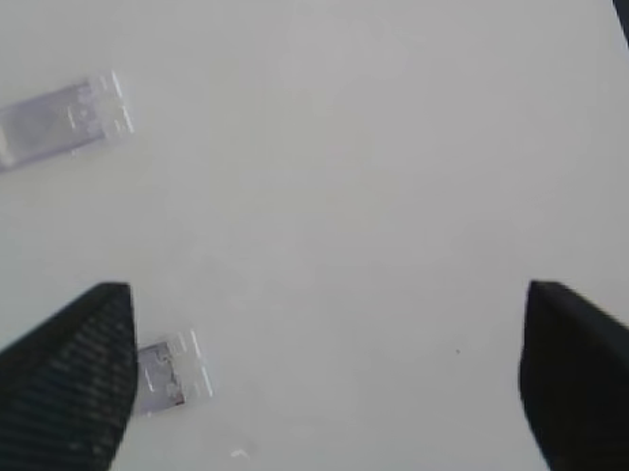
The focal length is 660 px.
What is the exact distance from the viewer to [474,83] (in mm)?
364

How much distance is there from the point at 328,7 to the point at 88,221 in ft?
0.582

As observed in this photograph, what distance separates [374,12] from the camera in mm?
363

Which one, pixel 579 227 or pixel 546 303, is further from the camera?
pixel 579 227

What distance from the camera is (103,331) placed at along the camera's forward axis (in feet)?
0.353

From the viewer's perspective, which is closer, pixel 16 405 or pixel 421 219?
pixel 16 405

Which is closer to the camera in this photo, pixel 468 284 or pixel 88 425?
pixel 88 425

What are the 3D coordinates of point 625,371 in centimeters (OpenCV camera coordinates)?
(4.0, 1.8, 8.7)

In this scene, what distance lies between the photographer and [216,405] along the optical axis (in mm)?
367

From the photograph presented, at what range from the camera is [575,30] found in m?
0.362

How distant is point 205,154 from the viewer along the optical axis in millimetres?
366

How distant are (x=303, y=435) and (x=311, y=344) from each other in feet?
0.158

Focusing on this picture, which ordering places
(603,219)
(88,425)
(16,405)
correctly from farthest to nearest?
(603,219), (88,425), (16,405)

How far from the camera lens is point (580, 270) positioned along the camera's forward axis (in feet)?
1.195

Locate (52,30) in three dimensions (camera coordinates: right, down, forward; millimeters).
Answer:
(-145, -114, 365)

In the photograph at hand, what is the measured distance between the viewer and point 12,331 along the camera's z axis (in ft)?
1.208

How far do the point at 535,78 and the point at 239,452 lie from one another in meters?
0.261

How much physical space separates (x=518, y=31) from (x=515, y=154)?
0.225 ft

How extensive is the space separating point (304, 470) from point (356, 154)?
173mm

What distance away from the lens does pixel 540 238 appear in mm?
364

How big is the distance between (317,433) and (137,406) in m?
0.097

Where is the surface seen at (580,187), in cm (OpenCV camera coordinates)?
(14.7, -2.6, 36.4)

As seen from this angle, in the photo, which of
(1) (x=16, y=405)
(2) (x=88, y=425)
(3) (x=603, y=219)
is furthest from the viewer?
(3) (x=603, y=219)
